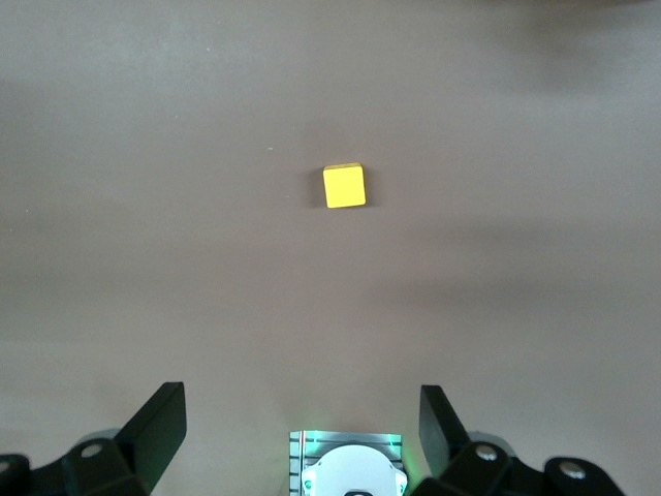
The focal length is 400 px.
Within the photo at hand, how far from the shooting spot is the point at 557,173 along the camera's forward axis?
0.548 metres

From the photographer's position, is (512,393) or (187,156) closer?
(187,156)

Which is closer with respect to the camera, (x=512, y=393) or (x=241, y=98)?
(x=241, y=98)

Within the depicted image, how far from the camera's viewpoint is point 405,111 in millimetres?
527

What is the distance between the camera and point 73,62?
0.514 metres

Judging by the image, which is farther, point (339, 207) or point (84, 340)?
point (84, 340)

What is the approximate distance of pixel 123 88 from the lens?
0.523 meters

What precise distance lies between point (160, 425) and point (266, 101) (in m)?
0.471

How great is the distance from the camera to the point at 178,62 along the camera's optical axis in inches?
20.15

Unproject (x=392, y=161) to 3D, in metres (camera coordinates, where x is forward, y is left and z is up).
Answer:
(0.547, -0.082, 0.120)

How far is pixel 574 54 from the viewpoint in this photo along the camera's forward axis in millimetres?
502

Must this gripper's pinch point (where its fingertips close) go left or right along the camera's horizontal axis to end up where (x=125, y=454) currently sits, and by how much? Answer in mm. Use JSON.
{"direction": "left", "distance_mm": 48}

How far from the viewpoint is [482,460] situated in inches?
3.97

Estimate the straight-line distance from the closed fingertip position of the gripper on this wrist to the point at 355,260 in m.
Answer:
0.434

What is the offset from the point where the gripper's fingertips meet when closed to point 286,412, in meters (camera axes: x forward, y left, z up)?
(0.516, 0.068, -0.219)

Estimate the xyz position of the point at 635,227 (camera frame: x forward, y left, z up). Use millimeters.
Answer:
(570, -436, 31)

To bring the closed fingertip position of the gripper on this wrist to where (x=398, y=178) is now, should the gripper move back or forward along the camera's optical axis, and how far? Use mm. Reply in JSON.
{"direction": "forward", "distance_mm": 391}

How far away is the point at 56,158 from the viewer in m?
0.553

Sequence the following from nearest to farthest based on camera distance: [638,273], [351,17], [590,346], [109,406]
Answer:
[351,17]
[638,273]
[590,346]
[109,406]

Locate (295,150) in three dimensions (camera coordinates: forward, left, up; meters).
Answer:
(0.545, 0.050, 0.135)

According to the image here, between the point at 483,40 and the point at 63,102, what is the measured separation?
556mm

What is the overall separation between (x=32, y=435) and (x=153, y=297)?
0.371 m

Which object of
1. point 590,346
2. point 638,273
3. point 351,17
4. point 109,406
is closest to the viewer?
point 351,17

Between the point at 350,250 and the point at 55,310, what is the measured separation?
0.476m

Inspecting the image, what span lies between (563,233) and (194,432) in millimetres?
682

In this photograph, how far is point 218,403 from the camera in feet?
2.217

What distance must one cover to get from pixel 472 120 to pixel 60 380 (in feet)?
2.517
